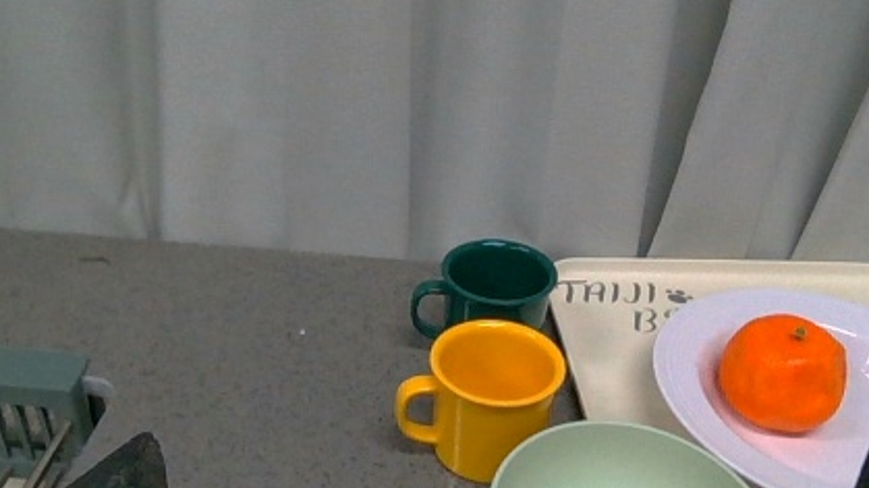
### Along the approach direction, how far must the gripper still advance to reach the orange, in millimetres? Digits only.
329

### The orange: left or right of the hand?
right

